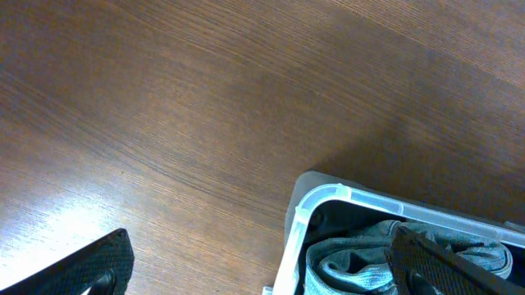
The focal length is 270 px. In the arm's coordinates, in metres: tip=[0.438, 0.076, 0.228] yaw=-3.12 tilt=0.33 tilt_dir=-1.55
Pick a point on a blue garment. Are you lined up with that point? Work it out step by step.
Blue garment: at (347, 266)
Spot straight below the gripper: (263, 151)
Gap right in the picture ≈ 0.067 m
Gap up in the picture ≈ -0.074 m
Picture right, in the arm's axes = (cos(yaw), sin(yaw)) = (cos(-3.12), sin(-3.12)) = (-1.000, -0.022)
Picture up, in the arm's axes = (-sin(yaw), cos(yaw)) = (0.022, -1.000)
Move = gap right * picture right + gap up * picture up = 0.067 * (-1.000, -0.022) + (-0.074) * (0.022, -1.000) = (-0.069, 0.073) m
New position = tip + move = (0.438, 0.076) + (-0.069, 0.073) = (0.369, 0.149) m
Distance to move = sqrt((-0.069)^2 + 0.073^2) = 0.100 m
Lined up (within 0.02 m)? 0.100 >= 0.02, so no
